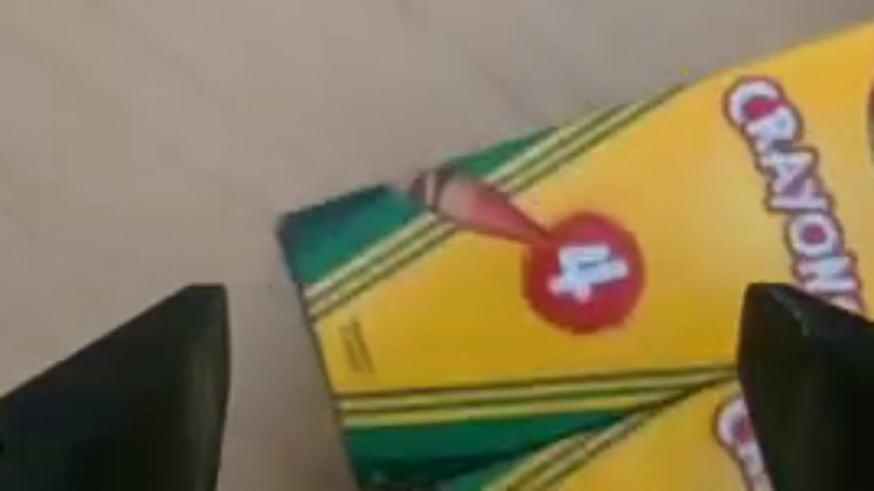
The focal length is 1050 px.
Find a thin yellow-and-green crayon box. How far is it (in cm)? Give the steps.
Position in the image: (524, 284)
Endpoints: (638, 101), (727, 363)
Apparent span = √((727 - 638)² + (363 - 101)²) = 277 px
Actual span ≈ 3.4 cm
Distance from the camera = focal length · actual span / apparent span = 1050 · 3.4 / 277 = 12.9 cm
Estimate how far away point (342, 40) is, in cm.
15.0
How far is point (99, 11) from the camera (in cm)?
15.3
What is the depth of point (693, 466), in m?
0.125
